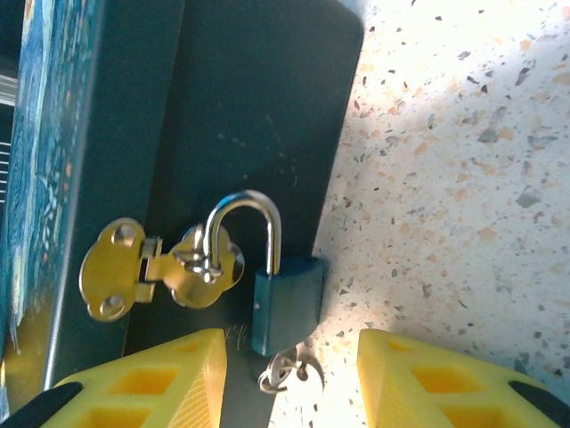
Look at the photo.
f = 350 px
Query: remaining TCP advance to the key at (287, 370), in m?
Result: 0.017 metres.
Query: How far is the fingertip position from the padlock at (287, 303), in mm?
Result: 13 millimetres.
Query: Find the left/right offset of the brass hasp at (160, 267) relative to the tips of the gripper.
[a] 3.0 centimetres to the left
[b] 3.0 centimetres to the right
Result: [a]
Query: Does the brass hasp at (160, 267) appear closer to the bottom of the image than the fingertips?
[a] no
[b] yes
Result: [a]
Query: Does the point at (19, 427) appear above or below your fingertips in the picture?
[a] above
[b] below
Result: [b]
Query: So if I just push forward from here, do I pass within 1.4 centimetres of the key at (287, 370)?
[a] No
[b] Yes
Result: [a]
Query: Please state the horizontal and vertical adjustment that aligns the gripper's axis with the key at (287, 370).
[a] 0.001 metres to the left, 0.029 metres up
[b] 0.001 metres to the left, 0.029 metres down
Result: [b]
